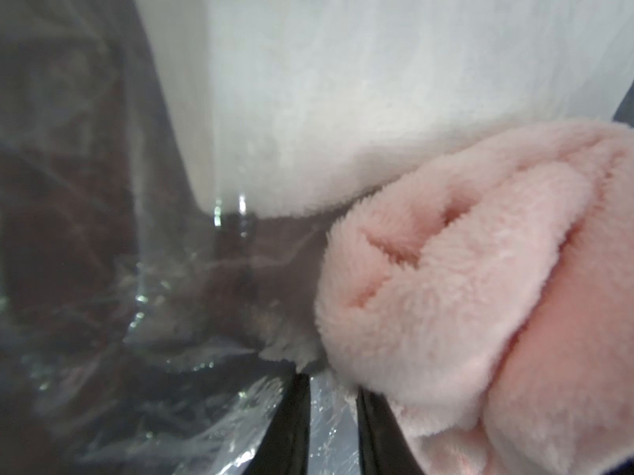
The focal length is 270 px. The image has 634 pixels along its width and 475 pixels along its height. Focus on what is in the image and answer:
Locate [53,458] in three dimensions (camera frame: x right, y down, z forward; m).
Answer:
(-0.059, 0.047, 0.065)

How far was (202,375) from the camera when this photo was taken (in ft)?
0.252

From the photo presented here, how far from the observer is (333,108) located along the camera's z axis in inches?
2.40

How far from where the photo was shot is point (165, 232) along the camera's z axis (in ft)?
0.208

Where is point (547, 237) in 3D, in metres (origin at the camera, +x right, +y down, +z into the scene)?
(0.059, 0.000, 0.064)

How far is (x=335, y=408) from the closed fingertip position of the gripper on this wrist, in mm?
24

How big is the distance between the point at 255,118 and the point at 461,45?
5.9 cm

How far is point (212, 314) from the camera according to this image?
74 millimetres

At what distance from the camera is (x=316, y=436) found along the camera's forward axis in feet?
0.367

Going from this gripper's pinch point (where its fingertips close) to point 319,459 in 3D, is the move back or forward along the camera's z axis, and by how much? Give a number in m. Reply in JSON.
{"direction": "forward", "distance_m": 0.023}

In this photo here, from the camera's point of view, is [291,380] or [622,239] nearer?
[622,239]

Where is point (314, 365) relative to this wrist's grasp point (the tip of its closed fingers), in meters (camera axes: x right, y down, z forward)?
(-0.007, -0.006, 0.002)

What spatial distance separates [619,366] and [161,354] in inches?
4.48

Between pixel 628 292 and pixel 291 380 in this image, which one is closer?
pixel 628 292

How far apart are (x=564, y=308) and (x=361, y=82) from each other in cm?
7.8

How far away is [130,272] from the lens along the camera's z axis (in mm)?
62

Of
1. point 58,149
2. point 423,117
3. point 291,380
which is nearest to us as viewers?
point 58,149

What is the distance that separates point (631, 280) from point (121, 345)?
123 millimetres

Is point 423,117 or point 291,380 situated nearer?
point 423,117

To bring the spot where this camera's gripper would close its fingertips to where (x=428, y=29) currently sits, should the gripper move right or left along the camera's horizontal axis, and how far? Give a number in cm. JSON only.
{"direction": "right", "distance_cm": 2.1}

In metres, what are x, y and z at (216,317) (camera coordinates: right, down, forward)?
(-0.027, 0.020, 0.074)

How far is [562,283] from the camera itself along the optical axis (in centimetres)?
7.0

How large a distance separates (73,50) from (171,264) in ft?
0.135

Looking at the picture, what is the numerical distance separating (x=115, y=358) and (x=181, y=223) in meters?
0.033

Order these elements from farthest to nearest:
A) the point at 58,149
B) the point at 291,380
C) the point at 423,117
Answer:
the point at 291,380 → the point at 423,117 → the point at 58,149

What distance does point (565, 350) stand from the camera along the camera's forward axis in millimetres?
68

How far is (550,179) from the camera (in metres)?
0.064
